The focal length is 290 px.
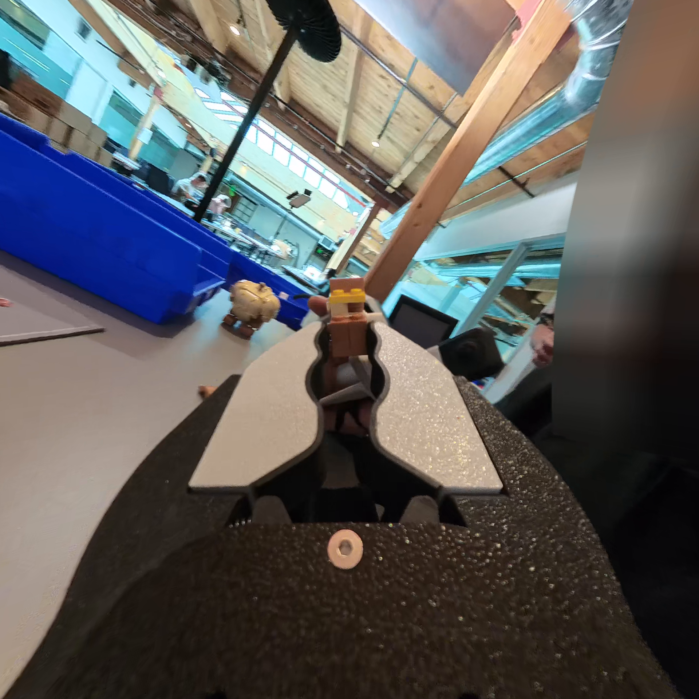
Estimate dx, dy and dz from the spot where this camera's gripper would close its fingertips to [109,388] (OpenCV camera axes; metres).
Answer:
(-0.170, 0.039, 0.066)

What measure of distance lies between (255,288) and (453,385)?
1.425 feet

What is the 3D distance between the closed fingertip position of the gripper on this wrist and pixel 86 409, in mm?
174

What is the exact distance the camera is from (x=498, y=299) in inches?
182.26

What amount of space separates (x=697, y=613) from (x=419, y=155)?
500.4 cm

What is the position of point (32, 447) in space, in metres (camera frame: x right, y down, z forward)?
(-0.157, 0.049, 0.145)

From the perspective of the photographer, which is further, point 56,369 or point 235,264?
point 235,264

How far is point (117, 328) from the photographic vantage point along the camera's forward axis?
0.923ft

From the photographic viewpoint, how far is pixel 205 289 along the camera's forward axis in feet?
1.260

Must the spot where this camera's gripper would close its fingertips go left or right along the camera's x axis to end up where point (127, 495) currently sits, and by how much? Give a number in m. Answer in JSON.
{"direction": "left", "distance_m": 0.045}

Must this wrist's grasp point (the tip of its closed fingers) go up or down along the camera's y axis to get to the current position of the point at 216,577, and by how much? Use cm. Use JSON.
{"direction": "down", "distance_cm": 4.6}

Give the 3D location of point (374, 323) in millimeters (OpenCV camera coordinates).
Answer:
(10, -11, 122)

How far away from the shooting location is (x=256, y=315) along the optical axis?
466 mm

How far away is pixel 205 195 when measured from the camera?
1.437 m

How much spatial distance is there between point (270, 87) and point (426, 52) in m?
1.038

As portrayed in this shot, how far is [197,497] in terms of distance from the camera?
60 millimetres

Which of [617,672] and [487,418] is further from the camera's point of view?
[487,418]

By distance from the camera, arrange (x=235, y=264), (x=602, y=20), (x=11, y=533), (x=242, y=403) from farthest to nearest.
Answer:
(x=602, y=20)
(x=235, y=264)
(x=11, y=533)
(x=242, y=403)

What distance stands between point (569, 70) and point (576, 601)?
3.618 metres

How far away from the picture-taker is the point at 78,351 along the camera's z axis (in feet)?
0.737

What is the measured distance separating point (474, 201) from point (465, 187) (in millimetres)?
262

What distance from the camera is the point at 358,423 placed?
0.788ft

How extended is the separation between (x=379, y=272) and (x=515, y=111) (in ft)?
8.429

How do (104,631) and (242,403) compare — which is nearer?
(104,631)

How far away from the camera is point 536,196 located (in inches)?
127.55

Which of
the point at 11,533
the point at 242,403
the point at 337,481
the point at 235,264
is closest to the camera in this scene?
the point at 242,403

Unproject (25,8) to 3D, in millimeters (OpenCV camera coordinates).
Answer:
(-4774, -5021, 4319)
